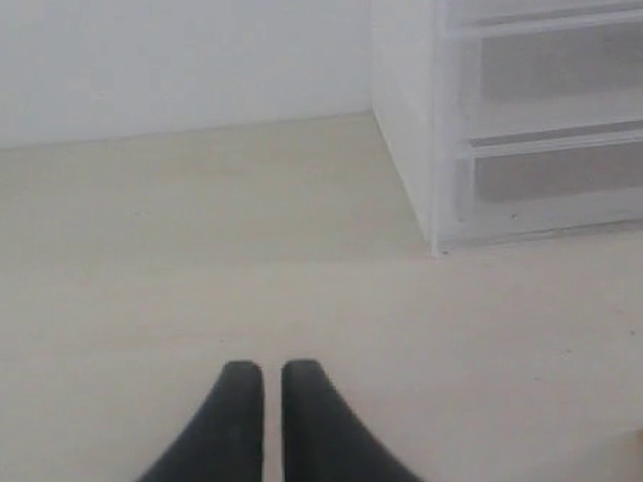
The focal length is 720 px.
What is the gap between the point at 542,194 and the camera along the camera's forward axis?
0.47 metres

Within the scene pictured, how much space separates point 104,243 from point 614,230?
1.139ft

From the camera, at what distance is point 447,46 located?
40.3 centimetres

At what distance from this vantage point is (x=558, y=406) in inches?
14.21

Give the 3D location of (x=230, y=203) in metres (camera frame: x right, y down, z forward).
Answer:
(-0.070, -0.029, 0.551)

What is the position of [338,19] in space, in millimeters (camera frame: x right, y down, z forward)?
(14, -191, 624)

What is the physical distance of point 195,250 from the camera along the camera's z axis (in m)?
0.50

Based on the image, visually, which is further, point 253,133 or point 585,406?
point 253,133

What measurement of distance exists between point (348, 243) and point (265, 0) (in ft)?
0.80

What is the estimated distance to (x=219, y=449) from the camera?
84 mm

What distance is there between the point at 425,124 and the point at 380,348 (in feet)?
0.46

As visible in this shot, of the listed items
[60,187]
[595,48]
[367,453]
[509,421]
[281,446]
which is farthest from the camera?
[60,187]

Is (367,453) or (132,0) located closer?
(367,453)

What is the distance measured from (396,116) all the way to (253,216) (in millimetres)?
131

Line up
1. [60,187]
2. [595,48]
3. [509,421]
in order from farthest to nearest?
[60,187] > [595,48] > [509,421]

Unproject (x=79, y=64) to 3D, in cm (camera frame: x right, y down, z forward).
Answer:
(-21.1, -15.4, 61.9)

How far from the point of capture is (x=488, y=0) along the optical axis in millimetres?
392

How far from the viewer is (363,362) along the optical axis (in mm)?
392

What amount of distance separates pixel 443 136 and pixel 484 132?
2.4cm

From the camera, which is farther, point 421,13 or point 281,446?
point 421,13

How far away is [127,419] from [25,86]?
1.257ft

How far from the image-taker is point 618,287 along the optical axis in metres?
0.44

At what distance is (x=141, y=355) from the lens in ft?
1.33
